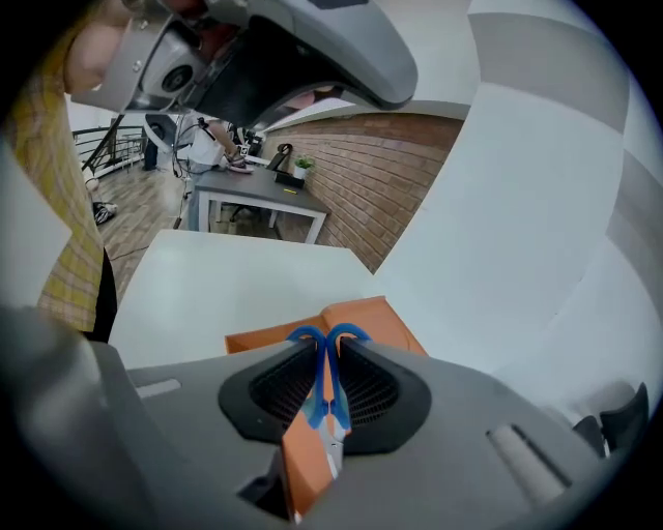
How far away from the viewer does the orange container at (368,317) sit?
23.4 centimetres.
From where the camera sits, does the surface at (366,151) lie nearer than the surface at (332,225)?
Yep.
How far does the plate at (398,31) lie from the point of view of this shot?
No plate in view, so I can't say.
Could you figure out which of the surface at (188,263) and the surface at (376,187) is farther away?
The surface at (376,187).
